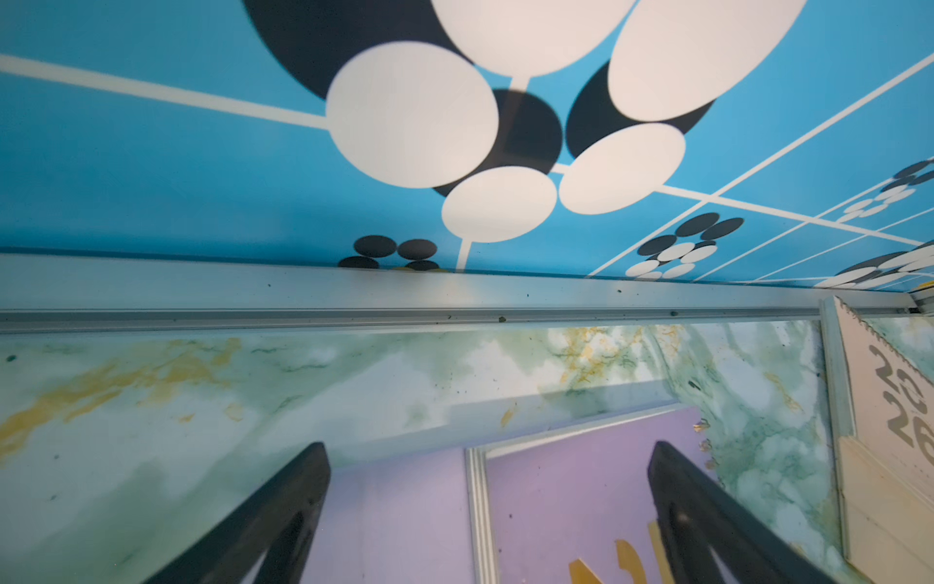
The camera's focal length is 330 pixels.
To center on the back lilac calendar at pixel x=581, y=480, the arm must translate right.
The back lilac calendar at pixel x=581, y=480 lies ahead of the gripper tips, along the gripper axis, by 1.5 inches.
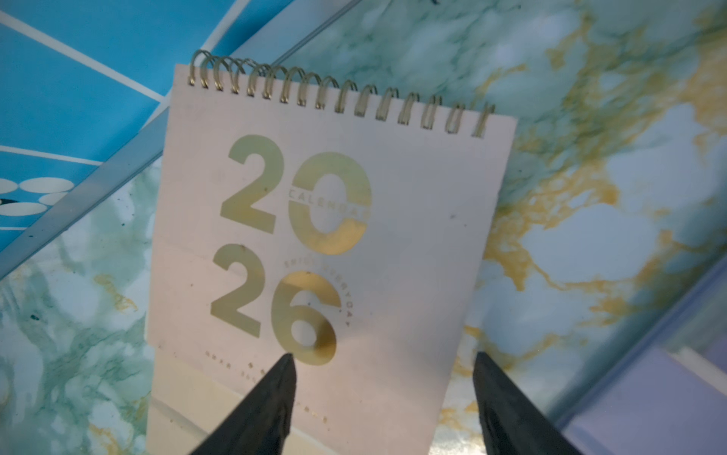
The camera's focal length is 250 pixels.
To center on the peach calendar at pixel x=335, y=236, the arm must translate left.
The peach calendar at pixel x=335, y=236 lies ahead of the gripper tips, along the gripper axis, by 1.0 inches.
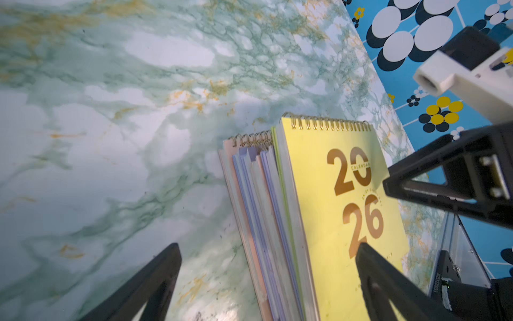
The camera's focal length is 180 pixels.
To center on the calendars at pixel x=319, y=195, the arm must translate right.
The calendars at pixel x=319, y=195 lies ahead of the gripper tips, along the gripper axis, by 1.7 inches.
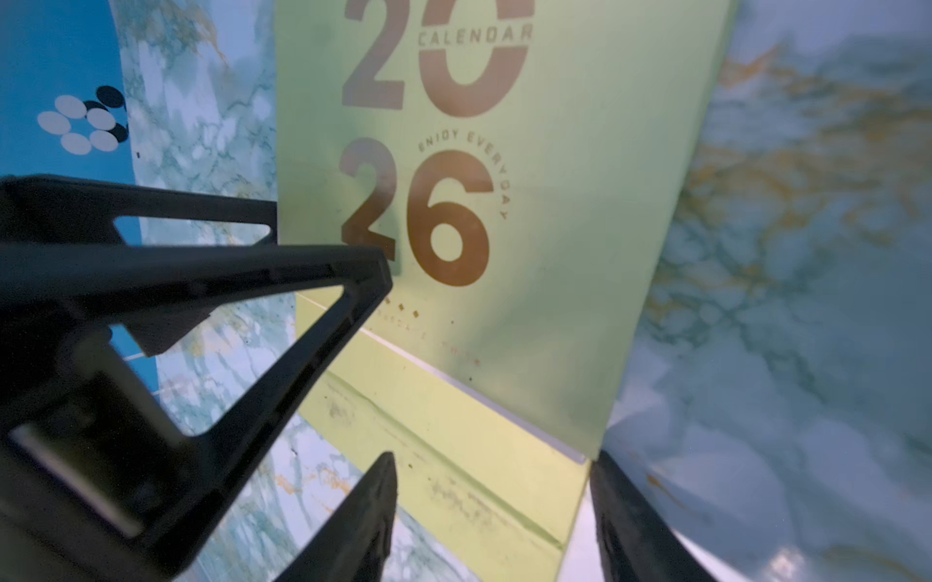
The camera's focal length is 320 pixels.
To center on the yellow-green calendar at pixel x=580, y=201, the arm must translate right.
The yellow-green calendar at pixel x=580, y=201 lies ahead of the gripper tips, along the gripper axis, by 0.8 inches.
